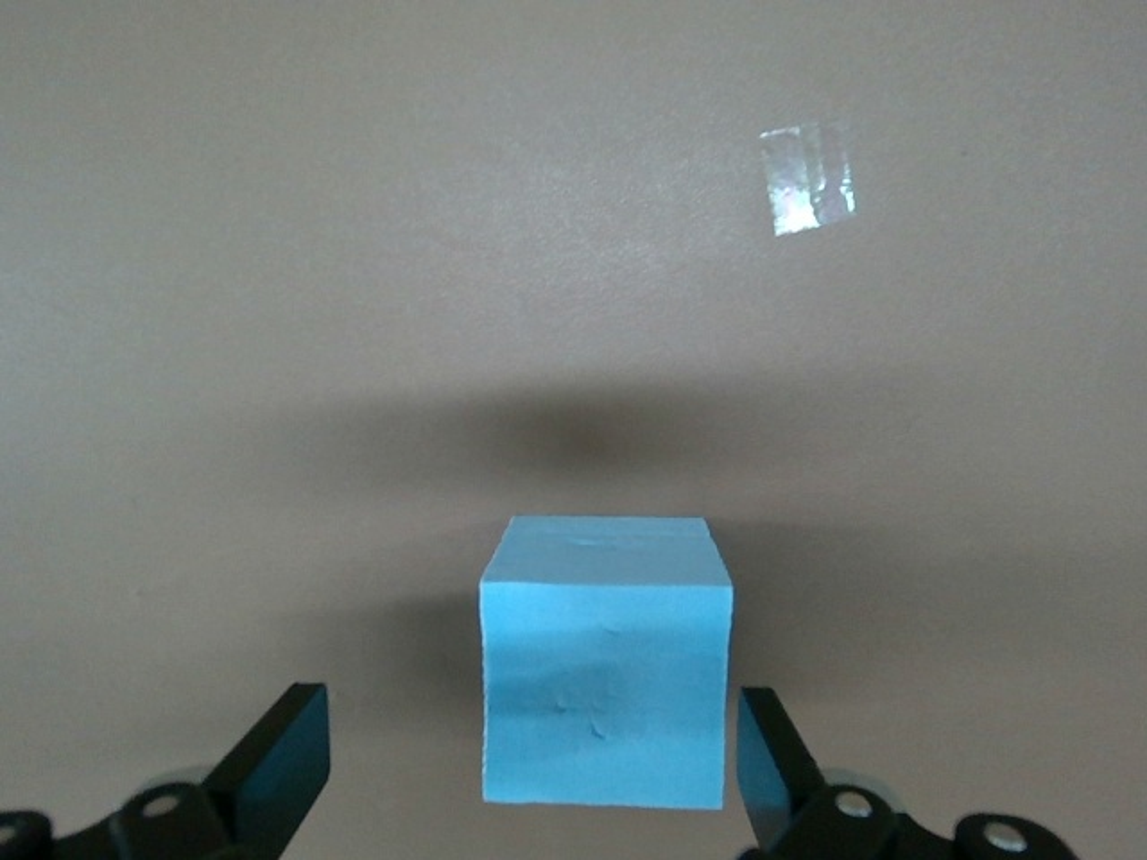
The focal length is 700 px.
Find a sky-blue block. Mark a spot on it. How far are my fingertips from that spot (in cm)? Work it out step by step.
Where the fingertips would meet: at (535, 700), depth ≈ 16.4 cm
Sky-blue block: at (606, 610), depth ≈ 15.9 cm
Forward = object depth - fingertip depth = 15.9 - 16.4 = -0.5 cm
Right of the fingertips ≈ 1.7 cm
Down from the fingertips ≈ -2.3 cm
Total distance = sqrt(forward^2 + right^2 + down^2) = sqrt((-0.5)^2 + 1.7^2 + (-2.3)^2) = 2.9 cm
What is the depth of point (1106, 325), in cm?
20.6
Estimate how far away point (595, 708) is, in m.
0.163
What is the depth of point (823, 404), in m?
0.214
